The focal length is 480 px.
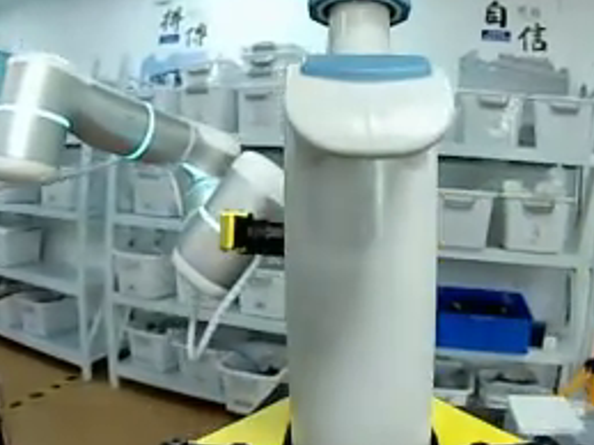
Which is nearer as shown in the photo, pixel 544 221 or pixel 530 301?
pixel 544 221

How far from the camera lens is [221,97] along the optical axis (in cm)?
222.2

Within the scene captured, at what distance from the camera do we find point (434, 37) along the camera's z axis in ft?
7.866

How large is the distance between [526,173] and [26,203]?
9.534ft

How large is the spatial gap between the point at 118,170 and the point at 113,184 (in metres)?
0.105

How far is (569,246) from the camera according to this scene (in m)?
2.071

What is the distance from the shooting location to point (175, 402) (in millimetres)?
2387

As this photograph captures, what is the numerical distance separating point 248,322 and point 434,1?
6.372 ft

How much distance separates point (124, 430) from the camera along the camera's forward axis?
2024 millimetres

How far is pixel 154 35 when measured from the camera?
2.949 metres

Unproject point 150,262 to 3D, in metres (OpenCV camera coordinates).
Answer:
(-0.736, 0.196, 2.339)

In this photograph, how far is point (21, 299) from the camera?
2810 mm

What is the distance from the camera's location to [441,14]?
2382mm

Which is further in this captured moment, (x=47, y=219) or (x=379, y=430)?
(x=47, y=219)

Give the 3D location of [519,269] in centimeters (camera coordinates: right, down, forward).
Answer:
(113.5, 24.3, 229.3)

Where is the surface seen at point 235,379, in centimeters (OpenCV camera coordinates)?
(-28.9, 69.7, 208.1)

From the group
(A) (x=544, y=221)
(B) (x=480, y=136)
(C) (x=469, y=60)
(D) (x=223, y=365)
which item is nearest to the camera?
(A) (x=544, y=221)

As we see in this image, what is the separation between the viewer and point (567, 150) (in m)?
1.737

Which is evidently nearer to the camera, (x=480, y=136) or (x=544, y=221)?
(x=544, y=221)

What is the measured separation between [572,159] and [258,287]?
1.484 meters

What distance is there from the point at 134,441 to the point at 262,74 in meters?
1.763

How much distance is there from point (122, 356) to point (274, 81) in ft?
5.739

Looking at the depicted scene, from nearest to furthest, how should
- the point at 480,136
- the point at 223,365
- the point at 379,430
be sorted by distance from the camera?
1. the point at 379,430
2. the point at 480,136
3. the point at 223,365
